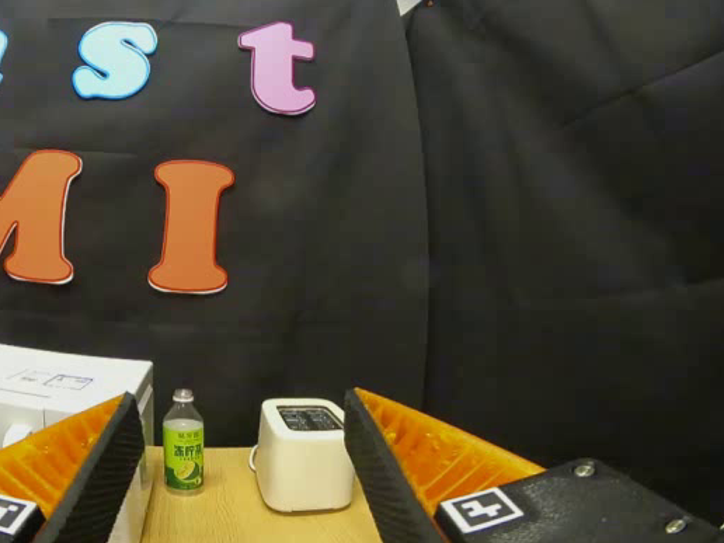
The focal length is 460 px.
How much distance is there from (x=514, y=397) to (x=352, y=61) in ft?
3.322

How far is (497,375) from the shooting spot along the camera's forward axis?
901mm

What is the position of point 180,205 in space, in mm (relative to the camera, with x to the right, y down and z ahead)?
(-380, -153, 883)

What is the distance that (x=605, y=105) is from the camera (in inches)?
27.80

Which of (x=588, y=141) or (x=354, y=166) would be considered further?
(x=354, y=166)

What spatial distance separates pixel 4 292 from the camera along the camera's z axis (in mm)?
721

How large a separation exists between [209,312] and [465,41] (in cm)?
101.4

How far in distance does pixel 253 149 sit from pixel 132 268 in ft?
1.328

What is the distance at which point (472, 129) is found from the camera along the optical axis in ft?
3.411

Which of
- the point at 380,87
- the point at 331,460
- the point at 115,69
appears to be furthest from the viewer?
the point at 380,87

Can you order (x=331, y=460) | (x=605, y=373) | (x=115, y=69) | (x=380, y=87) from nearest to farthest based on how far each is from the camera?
(x=331, y=460)
(x=605, y=373)
(x=115, y=69)
(x=380, y=87)

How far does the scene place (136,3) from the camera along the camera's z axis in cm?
88.4

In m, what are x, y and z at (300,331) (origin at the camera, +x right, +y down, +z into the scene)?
(-0.124, 0.147, 0.950)

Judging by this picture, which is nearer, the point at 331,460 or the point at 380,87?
the point at 331,460

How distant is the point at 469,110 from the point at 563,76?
0.994 feet

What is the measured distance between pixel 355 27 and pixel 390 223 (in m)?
0.670

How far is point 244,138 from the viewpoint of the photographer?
3.131ft

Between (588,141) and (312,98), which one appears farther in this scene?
(312,98)

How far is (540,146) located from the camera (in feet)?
2.824

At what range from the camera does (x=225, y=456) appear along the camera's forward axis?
2.526 ft

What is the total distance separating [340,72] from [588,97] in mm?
650

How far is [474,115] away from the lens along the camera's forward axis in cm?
102.9

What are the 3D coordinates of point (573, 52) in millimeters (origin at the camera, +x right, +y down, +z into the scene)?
(469, -463, 754)
